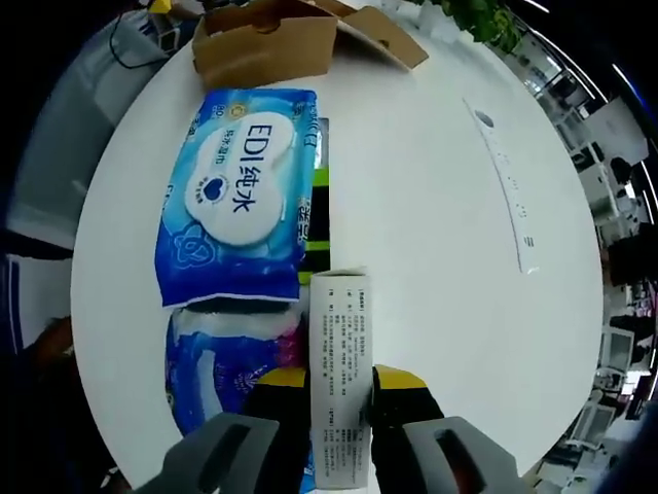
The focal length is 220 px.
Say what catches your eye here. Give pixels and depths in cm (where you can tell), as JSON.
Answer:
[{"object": "shoe box", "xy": [267, 40]}, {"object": "narrow white carton", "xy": [340, 369], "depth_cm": 8.6}, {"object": "blue wipes pack", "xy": [235, 197], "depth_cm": 12.0}]

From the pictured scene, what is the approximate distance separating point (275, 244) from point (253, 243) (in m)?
0.01

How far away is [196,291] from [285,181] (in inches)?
3.40

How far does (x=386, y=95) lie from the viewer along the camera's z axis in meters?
0.20

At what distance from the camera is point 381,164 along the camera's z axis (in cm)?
18.2

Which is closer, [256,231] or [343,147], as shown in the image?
[256,231]

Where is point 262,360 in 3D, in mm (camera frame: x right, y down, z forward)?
(-37, 47, 94)

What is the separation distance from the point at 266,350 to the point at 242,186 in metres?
0.10

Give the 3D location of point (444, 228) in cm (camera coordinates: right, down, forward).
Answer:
(9.6, -3.2, 18.1)

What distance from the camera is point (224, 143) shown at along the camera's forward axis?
0.12 m

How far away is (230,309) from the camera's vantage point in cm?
10.7

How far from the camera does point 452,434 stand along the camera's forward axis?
0.04 metres

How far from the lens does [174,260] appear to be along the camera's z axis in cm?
10.9

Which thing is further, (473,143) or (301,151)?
(473,143)

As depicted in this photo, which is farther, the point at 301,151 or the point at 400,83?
the point at 400,83

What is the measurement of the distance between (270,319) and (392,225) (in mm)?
118

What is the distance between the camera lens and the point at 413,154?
7.50 inches

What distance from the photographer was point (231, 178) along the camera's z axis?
0.12m
